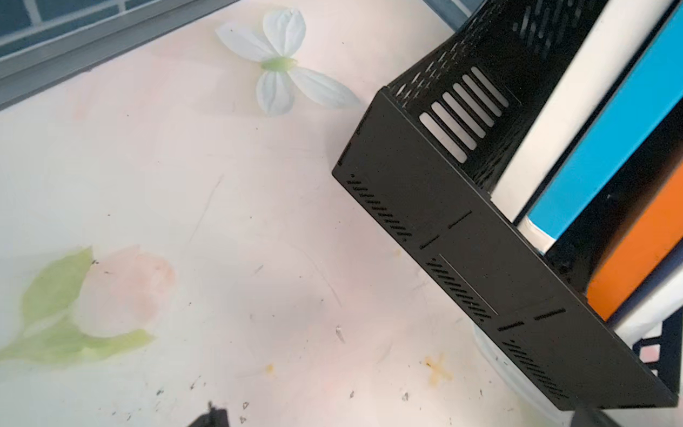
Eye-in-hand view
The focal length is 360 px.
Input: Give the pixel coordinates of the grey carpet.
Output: no grey carpet in this image
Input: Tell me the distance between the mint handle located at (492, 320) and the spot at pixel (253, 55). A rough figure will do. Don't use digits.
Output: no mint handle in this image
Input: Point to a file box.
Output: (441, 223)
